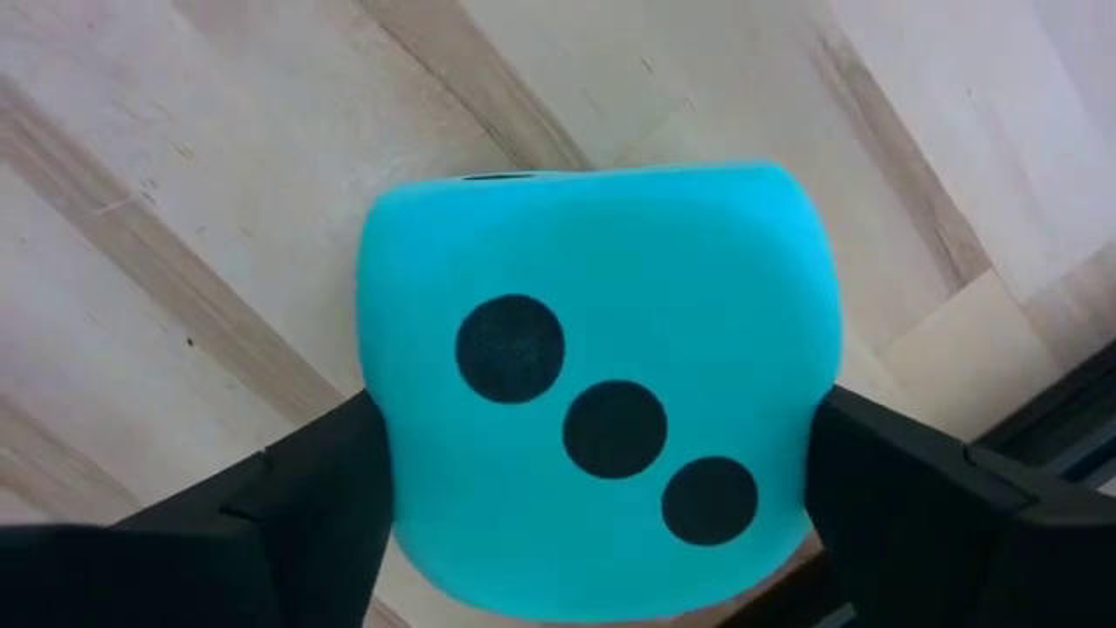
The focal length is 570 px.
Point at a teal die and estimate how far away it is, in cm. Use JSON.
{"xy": [598, 307], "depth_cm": 8.6}
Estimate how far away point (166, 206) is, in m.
0.16
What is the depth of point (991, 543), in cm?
6.1
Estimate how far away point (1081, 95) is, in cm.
15.8
